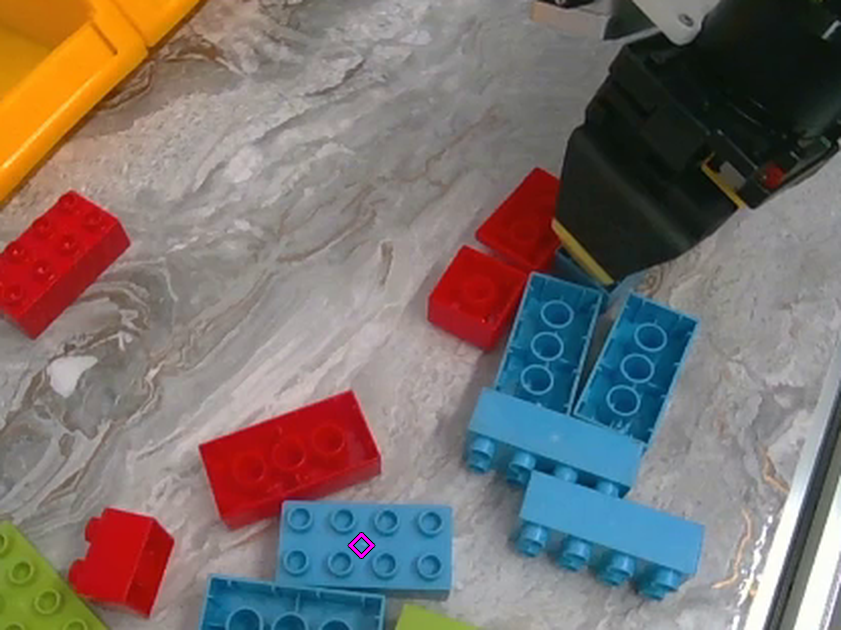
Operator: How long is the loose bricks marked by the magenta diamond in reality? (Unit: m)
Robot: It's about 0.063 m long.
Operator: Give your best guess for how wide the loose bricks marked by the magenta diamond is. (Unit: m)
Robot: Roughly 0.032 m.
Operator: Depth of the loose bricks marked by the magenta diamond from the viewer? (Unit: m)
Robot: 0.290 m from the camera.
